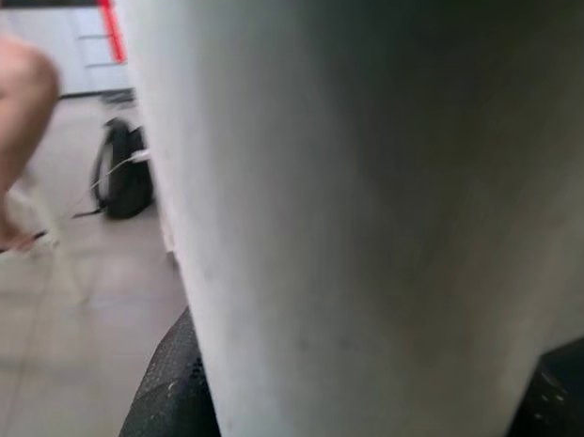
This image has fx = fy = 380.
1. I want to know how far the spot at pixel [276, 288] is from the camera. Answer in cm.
The depth is 5.3 cm.
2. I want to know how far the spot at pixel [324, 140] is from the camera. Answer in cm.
The depth is 4.6 cm.
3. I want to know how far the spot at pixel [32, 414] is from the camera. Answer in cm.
The depth is 81.5 cm.
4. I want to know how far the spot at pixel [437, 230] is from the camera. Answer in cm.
The depth is 4.9 cm.
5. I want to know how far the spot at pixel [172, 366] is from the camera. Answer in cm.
The depth is 6.5 cm.
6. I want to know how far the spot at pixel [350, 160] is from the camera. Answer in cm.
The depth is 4.7 cm.
